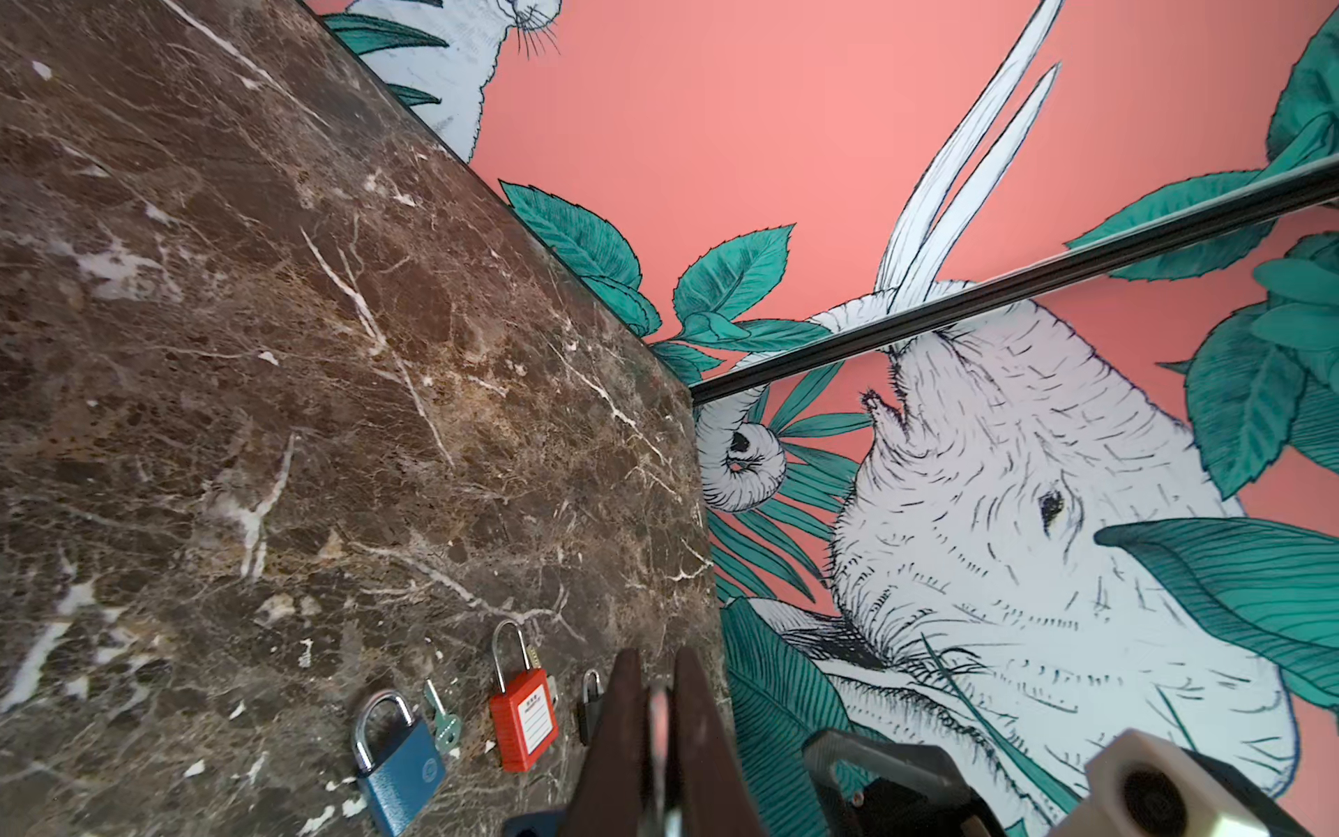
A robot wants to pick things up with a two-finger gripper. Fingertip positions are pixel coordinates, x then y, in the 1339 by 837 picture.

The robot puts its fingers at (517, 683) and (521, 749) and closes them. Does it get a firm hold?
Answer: No

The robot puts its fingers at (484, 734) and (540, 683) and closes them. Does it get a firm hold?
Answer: Yes

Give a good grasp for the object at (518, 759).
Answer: [[512, 654], [527, 780]]

